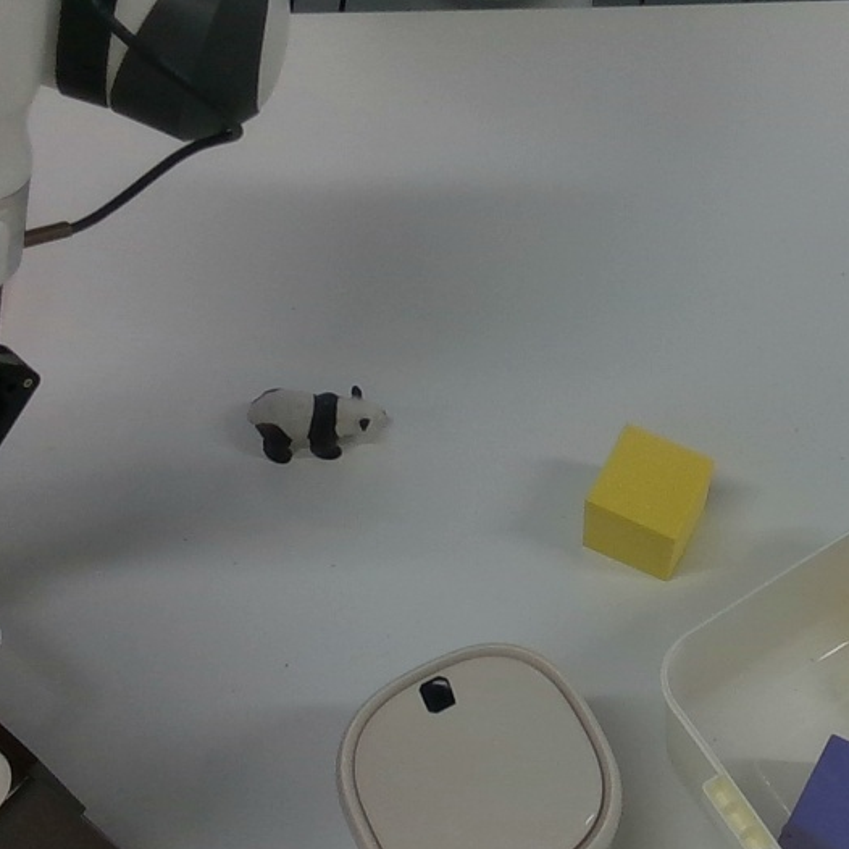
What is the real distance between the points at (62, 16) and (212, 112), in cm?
7.0
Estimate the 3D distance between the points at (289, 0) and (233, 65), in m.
0.05
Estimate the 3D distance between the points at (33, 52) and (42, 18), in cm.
1.3
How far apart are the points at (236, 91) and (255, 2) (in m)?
0.04
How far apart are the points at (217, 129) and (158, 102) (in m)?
0.03
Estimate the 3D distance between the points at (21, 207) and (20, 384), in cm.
13.7
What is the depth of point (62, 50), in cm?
61.4
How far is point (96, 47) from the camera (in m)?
0.61
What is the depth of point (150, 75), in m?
0.62
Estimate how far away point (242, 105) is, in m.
0.64
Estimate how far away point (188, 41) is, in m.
0.61
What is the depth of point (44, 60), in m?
0.57
